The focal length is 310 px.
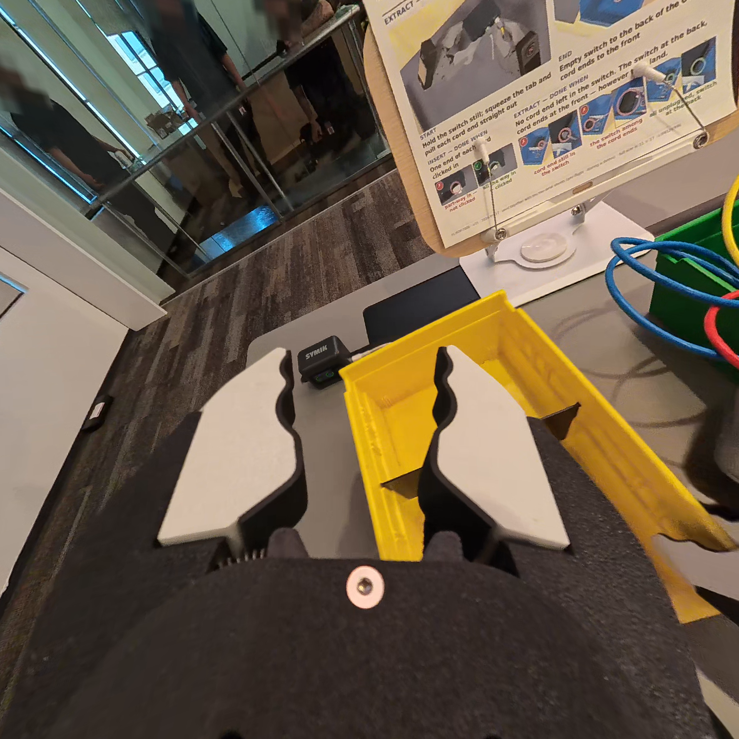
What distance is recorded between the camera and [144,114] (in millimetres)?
4198

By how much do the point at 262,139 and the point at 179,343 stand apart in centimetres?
235.1

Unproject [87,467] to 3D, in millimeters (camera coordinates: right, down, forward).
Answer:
(-1870, 648, 2059)

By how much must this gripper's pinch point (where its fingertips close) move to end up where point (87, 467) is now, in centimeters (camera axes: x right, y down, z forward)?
(-186.9, 65.7, 191.5)

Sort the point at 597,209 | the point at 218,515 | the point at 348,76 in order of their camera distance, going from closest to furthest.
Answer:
the point at 218,515 < the point at 597,209 < the point at 348,76

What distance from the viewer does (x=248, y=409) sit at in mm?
90

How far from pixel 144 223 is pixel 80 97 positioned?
1.78m

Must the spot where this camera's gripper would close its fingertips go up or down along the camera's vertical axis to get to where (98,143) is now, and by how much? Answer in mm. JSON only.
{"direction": "up", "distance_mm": 2294}

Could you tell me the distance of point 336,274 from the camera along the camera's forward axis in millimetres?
2038

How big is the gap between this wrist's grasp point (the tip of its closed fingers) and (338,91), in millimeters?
3475

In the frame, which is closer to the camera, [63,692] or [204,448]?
[63,692]

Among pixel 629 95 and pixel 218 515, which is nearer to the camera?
pixel 218 515

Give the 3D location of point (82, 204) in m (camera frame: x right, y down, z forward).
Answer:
(-2.810, -1.619, 3.036)

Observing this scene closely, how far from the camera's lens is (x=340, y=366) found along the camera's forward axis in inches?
19.02

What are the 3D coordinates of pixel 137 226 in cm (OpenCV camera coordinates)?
(-243.1, -150.1, 325.5)

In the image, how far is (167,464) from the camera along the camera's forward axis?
0.07 metres

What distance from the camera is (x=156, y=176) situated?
13.400 feet

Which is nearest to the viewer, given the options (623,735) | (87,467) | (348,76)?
(623,735)

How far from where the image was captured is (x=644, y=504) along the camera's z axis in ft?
0.79

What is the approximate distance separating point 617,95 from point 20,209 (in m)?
3.31

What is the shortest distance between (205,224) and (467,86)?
177.29 inches

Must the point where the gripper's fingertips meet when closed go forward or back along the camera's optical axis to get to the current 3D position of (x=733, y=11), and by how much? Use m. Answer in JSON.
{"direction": "forward", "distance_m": 0.119}

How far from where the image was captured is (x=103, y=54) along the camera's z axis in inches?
158.92

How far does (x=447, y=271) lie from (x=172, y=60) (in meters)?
3.43

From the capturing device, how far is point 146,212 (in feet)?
11.13

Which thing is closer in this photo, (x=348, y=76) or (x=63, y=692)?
(x=63, y=692)

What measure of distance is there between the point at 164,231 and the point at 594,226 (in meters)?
4.42
